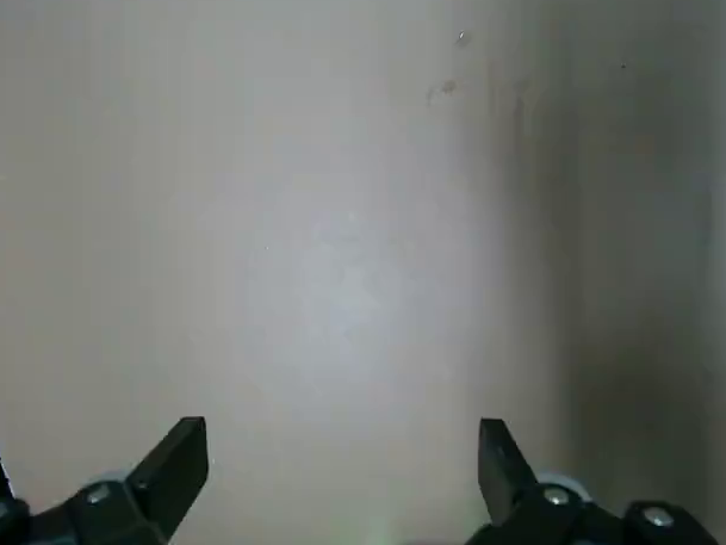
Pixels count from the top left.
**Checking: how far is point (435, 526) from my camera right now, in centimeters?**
About 63.7 cm.

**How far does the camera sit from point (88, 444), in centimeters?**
Looks like 68.4 cm.

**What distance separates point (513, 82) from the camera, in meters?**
The camera is 0.511 m from point (513, 82).

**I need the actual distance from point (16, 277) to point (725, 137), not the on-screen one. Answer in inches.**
Approximately 35.3 in.

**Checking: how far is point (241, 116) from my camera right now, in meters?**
Roughly 0.554 m.

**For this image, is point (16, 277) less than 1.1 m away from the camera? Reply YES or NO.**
YES

